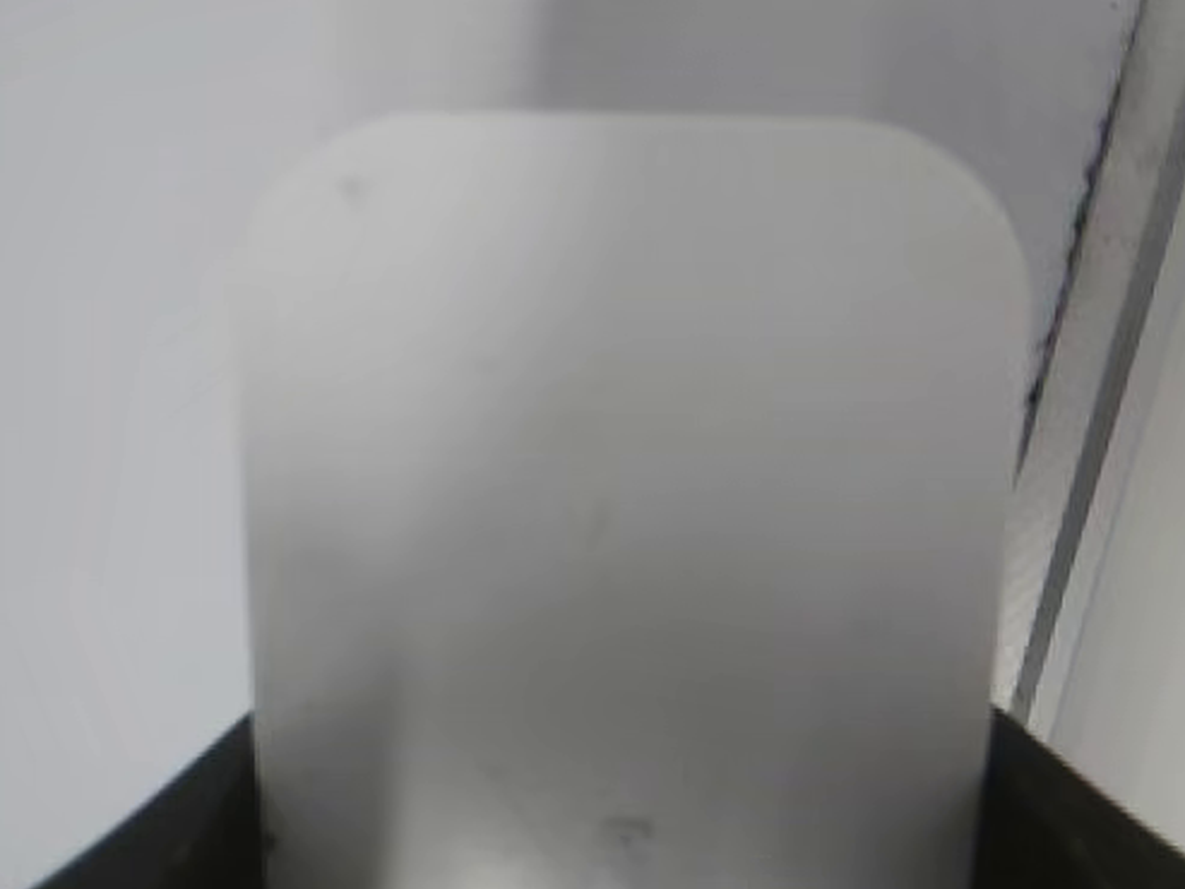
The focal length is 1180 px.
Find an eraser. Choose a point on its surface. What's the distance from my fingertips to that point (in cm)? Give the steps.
Where the fingertips would meet: at (614, 773), depth ≈ 12.1 cm
Eraser: at (621, 546), depth ≈ 9.5 cm
Ahead = object depth - fingertip depth = 9.5 - 12.1 = -2.6 cm
Right of the fingertips ≈ 0.1 cm
Down from the fingertips ≈ -2.4 cm
Straight-line distance = √(ahead² + right² + down²) = √((-2.6)² + 0.1² + (-2.4)²) = 3.5 cm
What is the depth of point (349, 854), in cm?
10.1
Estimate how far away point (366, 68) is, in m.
0.197
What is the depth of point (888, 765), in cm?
9.9
